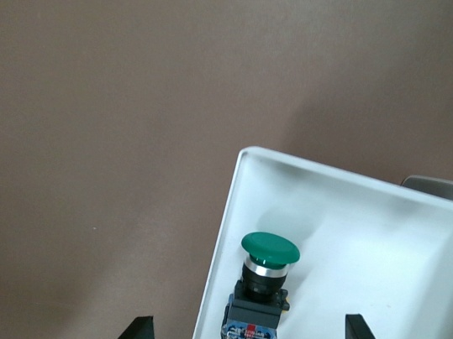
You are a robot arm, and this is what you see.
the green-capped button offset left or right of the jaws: 0.5 inches to the right.
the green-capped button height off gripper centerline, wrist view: 1.0 inches up.
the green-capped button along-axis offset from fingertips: 1.5 inches.
